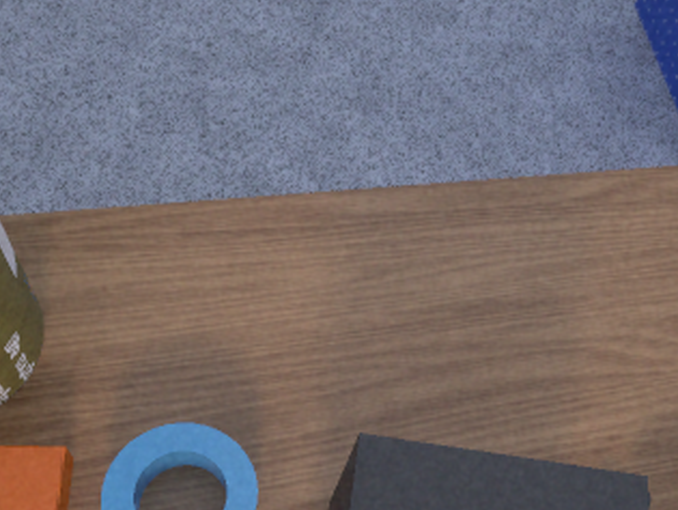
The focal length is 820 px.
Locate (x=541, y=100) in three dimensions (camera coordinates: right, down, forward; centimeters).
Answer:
(37.2, -28.2, 150.7)

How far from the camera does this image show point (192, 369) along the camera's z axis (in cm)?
33.4

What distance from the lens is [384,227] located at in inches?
14.93

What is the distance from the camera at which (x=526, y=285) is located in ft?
1.222

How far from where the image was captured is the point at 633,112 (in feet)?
4.993

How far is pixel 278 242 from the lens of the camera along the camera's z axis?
36.9cm

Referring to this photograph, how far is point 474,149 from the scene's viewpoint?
1431 mm

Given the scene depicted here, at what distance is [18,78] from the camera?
4.546ft

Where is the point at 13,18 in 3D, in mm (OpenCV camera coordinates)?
(-517, -374, 1444)

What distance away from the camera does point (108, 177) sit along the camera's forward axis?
1.315 m

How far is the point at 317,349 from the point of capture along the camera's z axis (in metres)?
0.345

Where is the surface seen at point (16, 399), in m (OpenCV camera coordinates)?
(-0.122, 0.055, 0.321)
